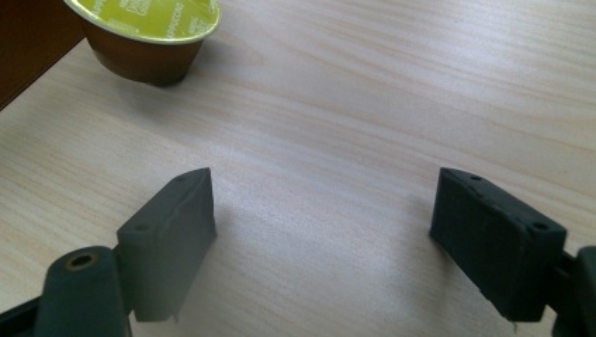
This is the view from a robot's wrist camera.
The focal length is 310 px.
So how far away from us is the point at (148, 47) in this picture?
Roughly 11.0 cm.
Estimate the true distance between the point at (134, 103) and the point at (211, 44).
Roughly 4.6 cm.
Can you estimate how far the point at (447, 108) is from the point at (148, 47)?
Roughly 12.0 cm.
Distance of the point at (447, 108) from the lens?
Roughly 12.9 cm.
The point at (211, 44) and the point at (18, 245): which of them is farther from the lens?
The point at (211, 44).
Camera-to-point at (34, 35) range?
Roughly 12.9 cm.
